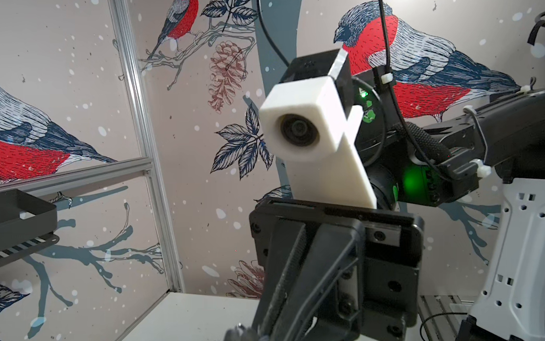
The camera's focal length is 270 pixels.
Input: How much more distant from the viewpoint is the spot at pixel (94, 32) than the spot at pixel (478, 14)?
Options: 0.056 m | 0.109 m
Output: 0.109 m
Input: How much more distant from the viewpoint is the spot at pixel (205, 73) than the spot at pixel (442, 86)?
Options: 0.242 m | 0.118 m
Output: 0.118 m
Input: How much more distant from the viewpoint is the spot at pixel (397, 74) than the spot at pixel (362, 312)?
Options: 0.286 m | 0.796 m | 1.328 m | 0.477 m
Output: 0.477 m
Input: If I'm looking through this camera, how far away is the spot at pixel (329, 173)?
Options: 0.160 m | 0.111 m
Output: 0.160 m
Input: Estimate the distance that separates the spot at pixel (205, 73) and the spot at pixel (362, 312).
Options: 1.106 m | 0.711 m
Output: 0.711 m
Input: Tell me how far it is between the spot at pixel (94, 32) and the spot at pixel (397, 74).
Options: 0.779 m | 0.316 m | 1.222 m | 0.496 m
Output: 0.779 m
